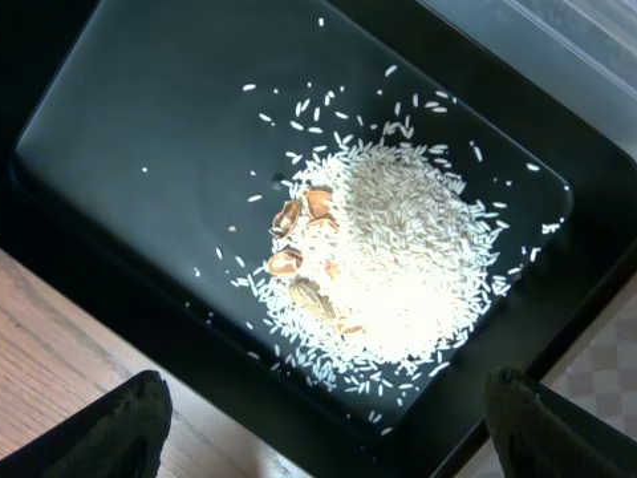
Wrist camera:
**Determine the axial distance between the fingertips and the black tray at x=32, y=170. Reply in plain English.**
Roughly 147 mm ahead of the tips.

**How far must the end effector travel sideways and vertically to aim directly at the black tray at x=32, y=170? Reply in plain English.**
Correction is 153 mm left and 6 mm up.

